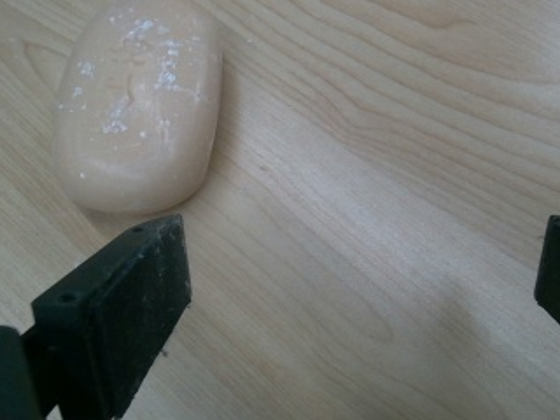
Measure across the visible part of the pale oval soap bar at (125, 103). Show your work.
Actual size ~ 5.3 cm
Opposite edges: (61, 97), (217, 113)
Size in the image = sqrt((217 - 61)**2 + (113 - 97)**2) = 157 px
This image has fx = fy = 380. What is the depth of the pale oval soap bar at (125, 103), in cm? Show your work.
Distance = focal length * actual size / size in the image = 380 * 5.3 / 157 = 12.8 cm
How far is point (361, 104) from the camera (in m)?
0.155
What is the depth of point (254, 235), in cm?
13.7
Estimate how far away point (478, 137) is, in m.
0.148
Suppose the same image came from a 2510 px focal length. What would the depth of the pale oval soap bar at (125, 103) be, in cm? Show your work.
Distance = focal length * actual size / size in the image = 2510 * 5.3 / 157 = 84.7 cm
